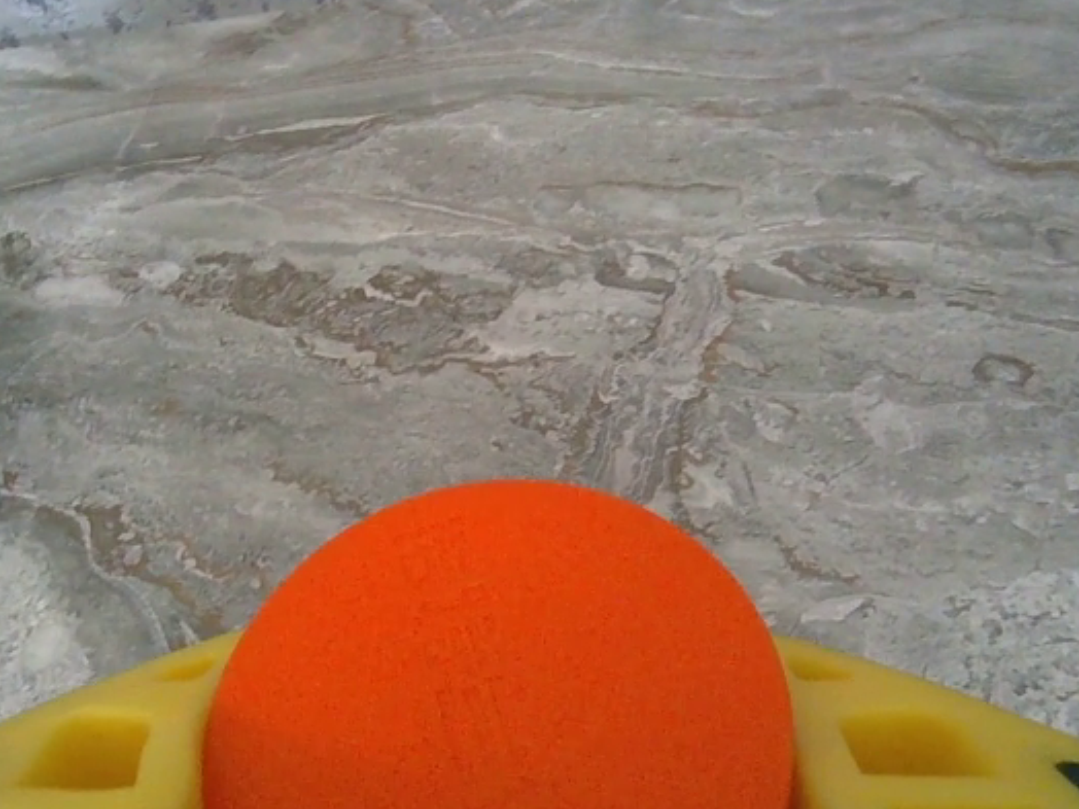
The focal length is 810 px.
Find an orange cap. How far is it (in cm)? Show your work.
Position in the image: (513, 672)
Opposite edges: (225, 674), (783, 674)
Size in pixels = 783 − 225 = 558 px
Real size ≈ 4.9 cm
Depth = focal length × real size ÷ size in pixels = 810 × 4.9 ÷ 558 = 7.1 cm
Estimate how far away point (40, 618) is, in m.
0.20
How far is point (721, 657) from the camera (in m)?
0.07
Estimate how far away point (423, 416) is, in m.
0.23
